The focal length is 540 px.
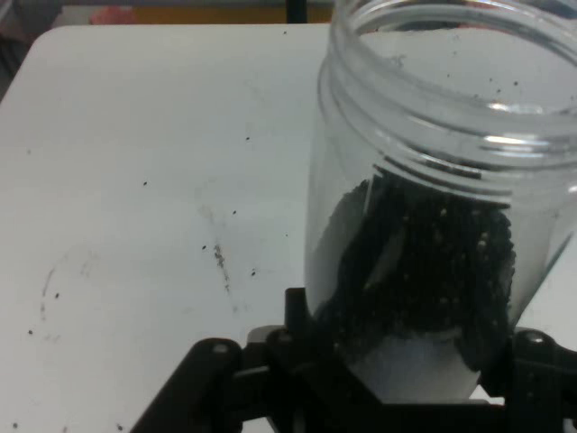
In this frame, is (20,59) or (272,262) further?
(20,59)

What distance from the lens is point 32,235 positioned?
15.53 inches

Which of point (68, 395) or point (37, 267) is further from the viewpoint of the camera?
point (37, 267)

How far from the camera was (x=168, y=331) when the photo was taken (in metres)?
0.34

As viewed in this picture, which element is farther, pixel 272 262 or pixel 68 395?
pixel 272 262

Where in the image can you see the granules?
(424, 262)

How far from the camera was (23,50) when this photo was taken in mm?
796

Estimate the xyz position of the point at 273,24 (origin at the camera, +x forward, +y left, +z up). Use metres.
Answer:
(0.544, 0.015, 0.190)

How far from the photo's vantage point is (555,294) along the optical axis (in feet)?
1.14

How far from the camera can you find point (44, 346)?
341 mm

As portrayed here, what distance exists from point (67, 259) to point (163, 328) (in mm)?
93

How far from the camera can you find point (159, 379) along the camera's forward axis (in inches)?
12.77

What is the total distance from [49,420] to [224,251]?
146 mm

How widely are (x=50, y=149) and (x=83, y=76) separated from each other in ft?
0.31

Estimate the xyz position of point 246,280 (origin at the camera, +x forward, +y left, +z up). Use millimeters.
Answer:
(364, 28, -43)

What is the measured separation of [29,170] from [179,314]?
18.8 centimetres

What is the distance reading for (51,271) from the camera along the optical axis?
14.75 inches

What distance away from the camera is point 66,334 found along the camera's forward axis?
345 millimetres
